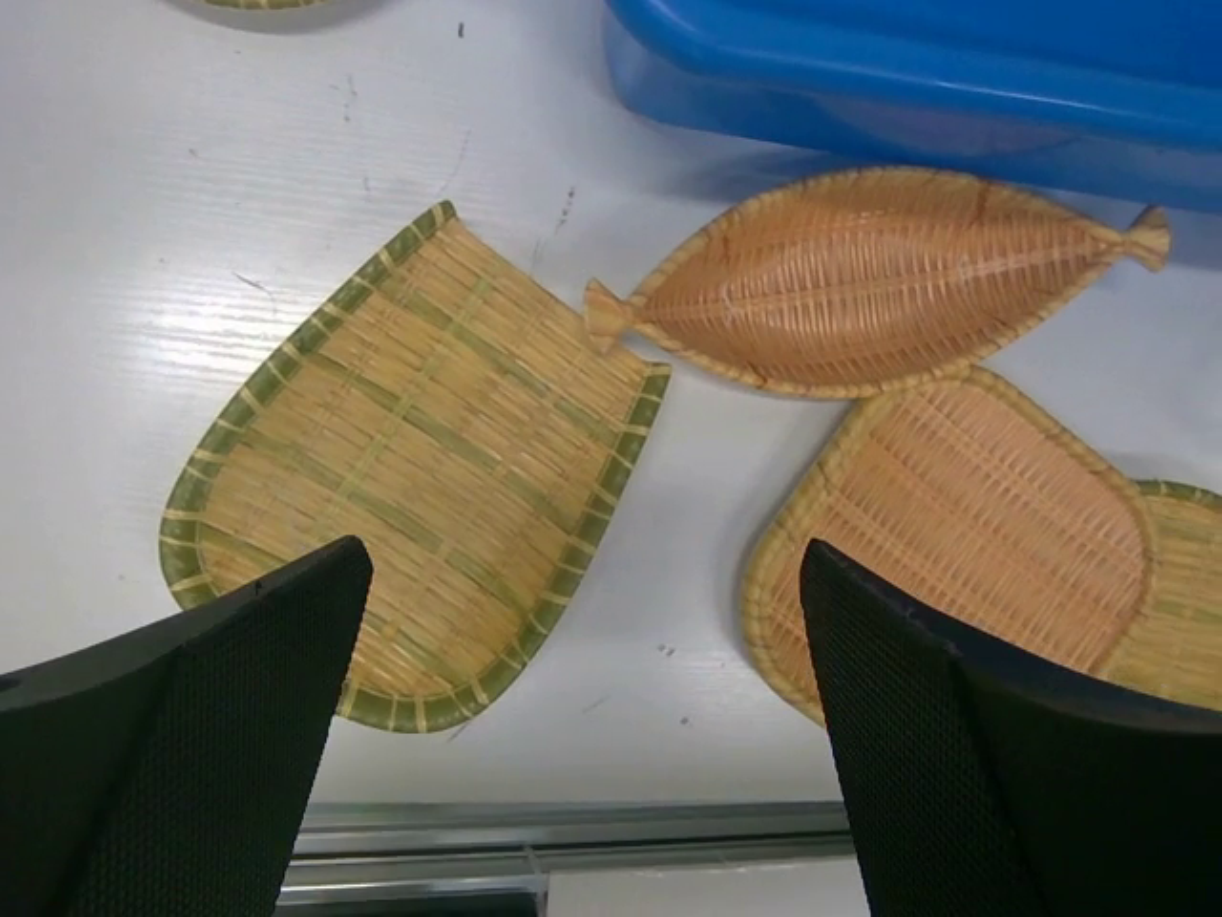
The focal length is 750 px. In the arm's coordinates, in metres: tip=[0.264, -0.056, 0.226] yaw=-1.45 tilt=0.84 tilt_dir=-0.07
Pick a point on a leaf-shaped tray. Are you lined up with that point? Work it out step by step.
Leaf-shaped tray: pixel (863, 281)
Where the gripper would land, going straight down: (510, 475)
Gap right in the picture ≈ 0.178 m
Gap up in the picture ≈ 0.096 m
Picture right, in the arm's axes = (cos(yaw), sin(yaw)) = (cos(-1.45), sin(-1.45)) = (0.121, -0.993)
Picture up, in the arm's axes = (-sin(yaw), cos(yaw)) = (0.993, 0.121)
Move = gap right · picture right + gap up · picture up = 0.178 · (0.121, -0.993) + 0.096 · (0.993, 0.121) = (0.117, -0.165) m
Goal = tip + move = (0.264, -0.056) + (0.117, -0.165) = (0.381, -0.221) m
Length of the move = √(0.117² + (-0.165)²) = 0.202 m
Lined up (within 0.02 m)? 0.202 ≥ 0.02, so no
